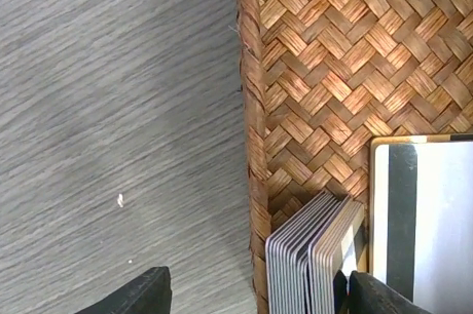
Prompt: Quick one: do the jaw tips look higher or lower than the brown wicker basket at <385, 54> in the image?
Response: Lower.

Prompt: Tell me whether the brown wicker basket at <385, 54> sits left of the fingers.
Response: No.

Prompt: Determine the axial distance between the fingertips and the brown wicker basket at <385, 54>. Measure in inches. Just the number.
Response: 3.5

